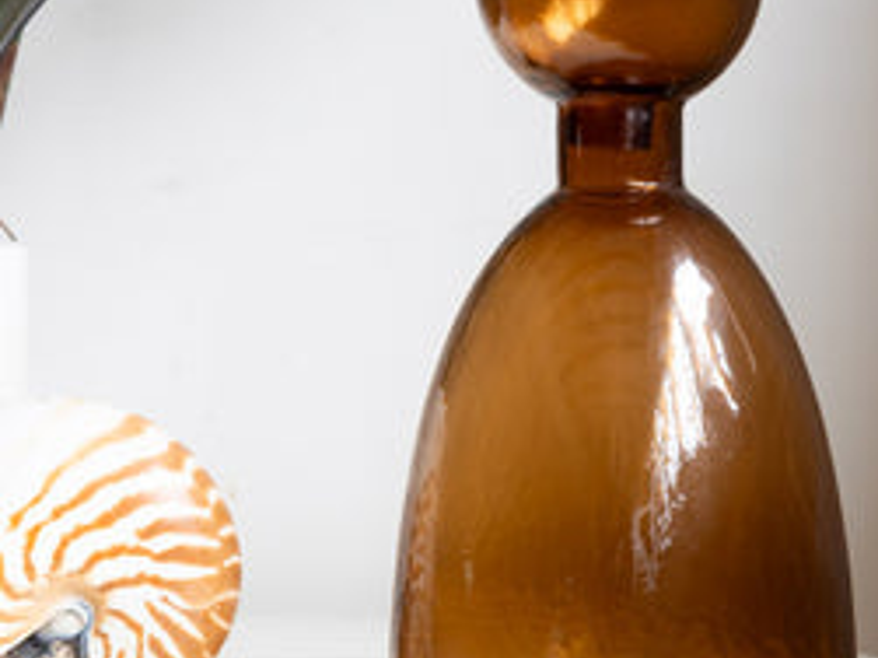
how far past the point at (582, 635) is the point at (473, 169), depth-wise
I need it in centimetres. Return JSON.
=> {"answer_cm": 49.3}
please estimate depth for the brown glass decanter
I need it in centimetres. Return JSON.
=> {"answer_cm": 104.4}
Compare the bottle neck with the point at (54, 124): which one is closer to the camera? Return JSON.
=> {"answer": "bottle neck"}
